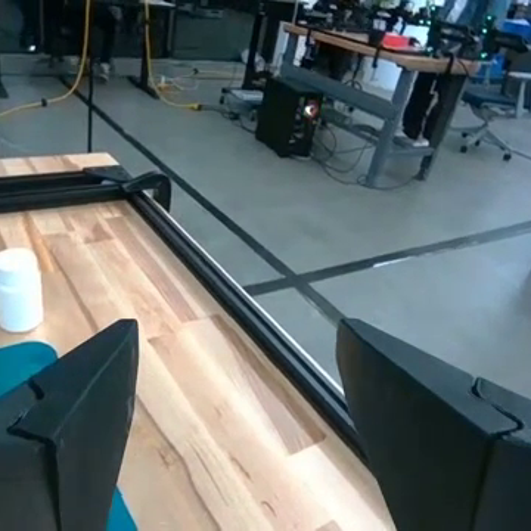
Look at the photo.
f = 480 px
I need to move sideways to line up with the white bottle at 18,280, and the move is 17.2 cm left.
Along where the gripper points, the separation between its tips and the white bottle at 18,280 is 28.6 cm.
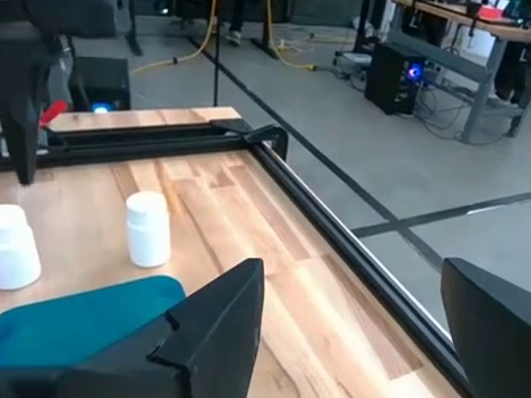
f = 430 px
I need to move sideways to line up with the white bottle at 3,230, and the move is 28.0 cm left.
Along where the gripper points, the separation between its tips and the white bottle at 3,230 is 23.2 cm.
